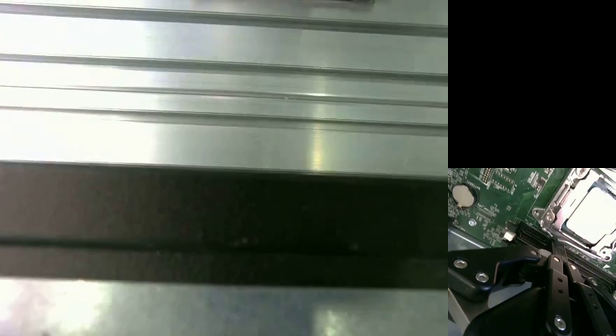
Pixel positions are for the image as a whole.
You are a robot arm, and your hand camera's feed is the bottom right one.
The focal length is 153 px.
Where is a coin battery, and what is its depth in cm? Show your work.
Position in the image: (464, 195)
Edges: (454, 200), (475, 189)
Apparent size = √((475 - 454)² + (200 - 189)²) = 24 px
Actual size ≈ 2.3 cm
Distance = focal length × actual size / apparent size = 153 × 2.3 / 24 = 14.7 cm
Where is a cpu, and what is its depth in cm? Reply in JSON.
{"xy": [595, 210], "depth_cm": 13.8}
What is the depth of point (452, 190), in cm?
14.4
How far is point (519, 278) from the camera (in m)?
0.110
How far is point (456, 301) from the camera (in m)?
0.069
